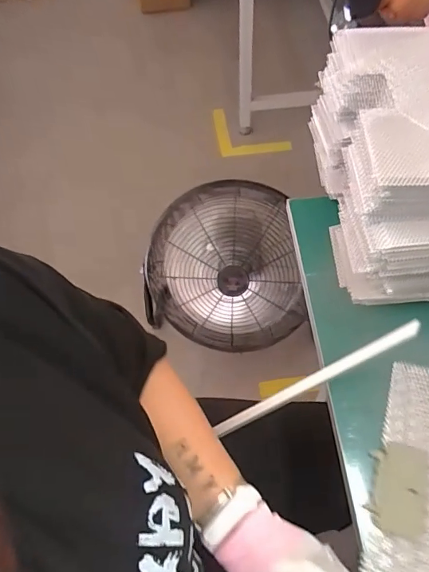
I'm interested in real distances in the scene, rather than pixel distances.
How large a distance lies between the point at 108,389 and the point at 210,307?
840 mm

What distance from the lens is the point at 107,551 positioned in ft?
0.86

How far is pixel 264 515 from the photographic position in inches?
15.97

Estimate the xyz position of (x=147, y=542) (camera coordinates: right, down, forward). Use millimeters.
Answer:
(-41, 160, 279)

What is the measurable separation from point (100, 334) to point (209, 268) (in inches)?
30.50

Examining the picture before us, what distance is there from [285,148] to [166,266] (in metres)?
0.88

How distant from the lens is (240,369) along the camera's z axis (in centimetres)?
120.3

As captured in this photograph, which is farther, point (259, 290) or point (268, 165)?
point (268, 165)

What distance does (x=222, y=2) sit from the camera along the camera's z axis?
7.475 feet

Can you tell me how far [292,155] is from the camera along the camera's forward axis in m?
1.74

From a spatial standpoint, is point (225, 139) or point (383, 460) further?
point (225, 139)

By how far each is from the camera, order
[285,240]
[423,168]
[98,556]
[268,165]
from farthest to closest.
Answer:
1. [268,165]
2. [285,240]
3. [423,168]
4. [98,556]

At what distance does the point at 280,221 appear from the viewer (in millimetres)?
1074

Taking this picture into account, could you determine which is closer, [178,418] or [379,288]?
[178,418]

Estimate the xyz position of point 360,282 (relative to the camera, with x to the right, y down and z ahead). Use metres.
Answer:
(0.180, -0.003, 0.545)

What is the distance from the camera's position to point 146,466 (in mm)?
304

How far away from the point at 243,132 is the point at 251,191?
80.4cm

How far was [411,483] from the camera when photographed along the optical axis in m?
0.44

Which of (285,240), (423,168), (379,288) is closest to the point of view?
(423,168)

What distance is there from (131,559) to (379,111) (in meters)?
0.45

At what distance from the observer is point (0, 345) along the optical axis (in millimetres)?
253

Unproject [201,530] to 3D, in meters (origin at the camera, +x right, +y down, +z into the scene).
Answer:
(-0.011, 0.223, 0.404)
